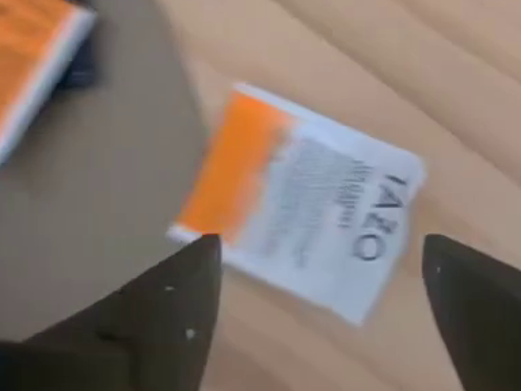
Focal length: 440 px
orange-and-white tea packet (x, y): <300, 202>
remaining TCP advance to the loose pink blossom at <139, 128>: loose pink blossom not visible
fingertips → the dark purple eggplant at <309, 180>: no dark purple eggplant in view
